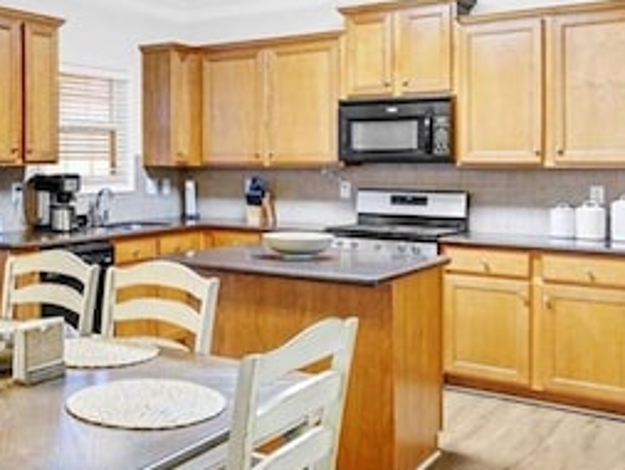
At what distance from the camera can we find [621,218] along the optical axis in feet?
16.3

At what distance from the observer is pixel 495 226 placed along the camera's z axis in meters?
5.51

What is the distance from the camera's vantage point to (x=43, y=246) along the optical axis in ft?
14.0

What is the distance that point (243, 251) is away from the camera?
4.09 meters

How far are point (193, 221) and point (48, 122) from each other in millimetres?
1703

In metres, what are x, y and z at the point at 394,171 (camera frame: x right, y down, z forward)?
(0.53, -0.44, 5.82)

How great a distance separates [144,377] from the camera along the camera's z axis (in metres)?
2.16

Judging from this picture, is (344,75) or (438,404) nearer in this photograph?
(438,404)

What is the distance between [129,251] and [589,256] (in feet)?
8.41

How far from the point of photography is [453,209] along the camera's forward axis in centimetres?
556

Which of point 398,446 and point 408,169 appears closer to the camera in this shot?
point 398,446

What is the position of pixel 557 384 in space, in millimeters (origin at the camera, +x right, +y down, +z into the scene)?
(1247, 773, 4808)

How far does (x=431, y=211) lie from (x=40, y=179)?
254 cm

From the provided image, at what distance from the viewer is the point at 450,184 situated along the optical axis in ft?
18.4

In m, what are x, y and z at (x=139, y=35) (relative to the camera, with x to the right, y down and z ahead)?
(-1.30, -1.50, 5.97)

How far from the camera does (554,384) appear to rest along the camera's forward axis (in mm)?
4814

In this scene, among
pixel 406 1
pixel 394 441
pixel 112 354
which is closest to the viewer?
pixel 112 354

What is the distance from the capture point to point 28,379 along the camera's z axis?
79.5 inches

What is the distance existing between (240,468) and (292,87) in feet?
14.6

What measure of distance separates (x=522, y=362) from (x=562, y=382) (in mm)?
209

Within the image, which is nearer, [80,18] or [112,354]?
[112,354]

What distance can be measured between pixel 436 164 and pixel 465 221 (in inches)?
15.8

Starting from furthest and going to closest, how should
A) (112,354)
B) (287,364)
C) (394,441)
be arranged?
(394,441), (112,354), (287,364)
